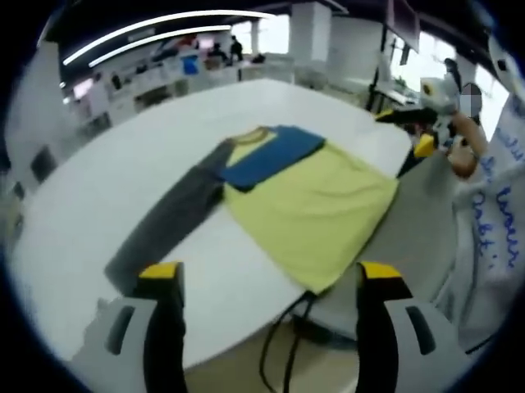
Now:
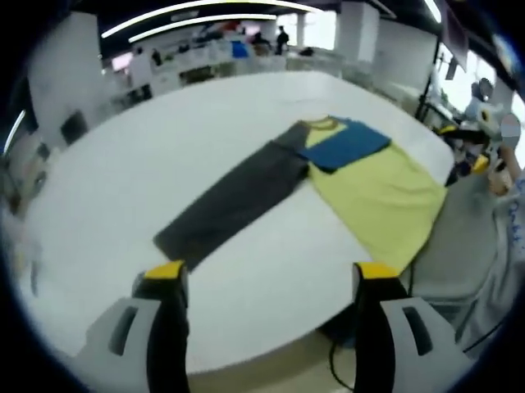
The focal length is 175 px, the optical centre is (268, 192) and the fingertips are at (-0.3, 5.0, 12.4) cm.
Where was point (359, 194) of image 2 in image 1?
[277, 209]
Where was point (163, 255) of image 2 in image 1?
[113, 285]
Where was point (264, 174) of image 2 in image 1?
[172, 209]
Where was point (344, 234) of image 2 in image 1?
[256, 256]
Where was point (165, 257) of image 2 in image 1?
[112, 285]
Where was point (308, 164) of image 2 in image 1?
[222, 186]
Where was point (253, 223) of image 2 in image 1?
[170, 252]
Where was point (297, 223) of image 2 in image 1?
[208, 248]
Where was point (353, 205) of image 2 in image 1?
[267, 223]
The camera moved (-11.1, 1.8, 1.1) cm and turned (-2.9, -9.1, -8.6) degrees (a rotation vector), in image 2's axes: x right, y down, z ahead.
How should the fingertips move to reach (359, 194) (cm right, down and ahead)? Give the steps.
In image 1: (277, 209)
Lens distortion: too large to triangulate
Depth by eye ≈ 30.0 cm
Right of the camera ≈ 17.3 cm
Down from the camera ≈ 0.4 cm
From the fingertips = (right, down, depth) − fingertips = (17.3, 0.4, 30.0) − (-0.3, 5.0, 12.4) = (17.6, -4.6, 17.6) cm
Between the fingers? no
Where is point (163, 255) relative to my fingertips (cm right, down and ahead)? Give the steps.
In image 1: (113, 285)
Lens distortion: too large to triangulate
Depth by eye ≈ 21.6 cm
Right of the camera ≈ -15.8 cm
Down from the camera ≈ 9.6 cm
From the fingertips = (right, down, depth) − fingertips = (-15.8, 9.6, 21.6) − (-0.3, 5.0, 12.4) = (-15.5, 4.6, 9.2) cm
Between the fingers? no
